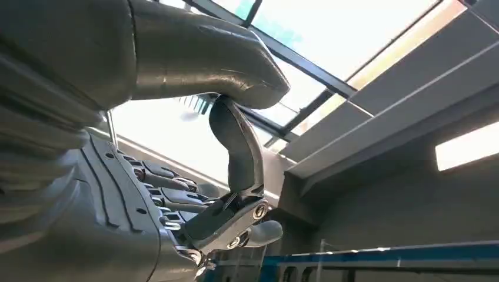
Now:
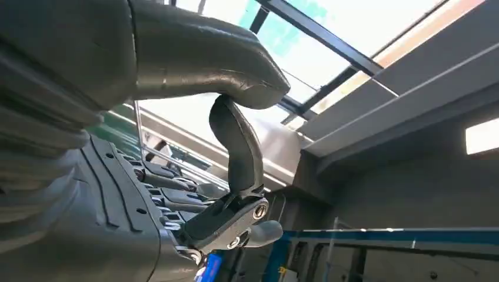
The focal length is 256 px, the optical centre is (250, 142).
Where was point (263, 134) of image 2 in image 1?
hidden
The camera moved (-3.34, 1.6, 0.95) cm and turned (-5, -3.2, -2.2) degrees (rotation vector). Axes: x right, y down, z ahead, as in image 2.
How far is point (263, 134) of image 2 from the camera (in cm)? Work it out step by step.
In image 1: hidden, so can't triangulate
Estimated depth ≈ 296.5 cm
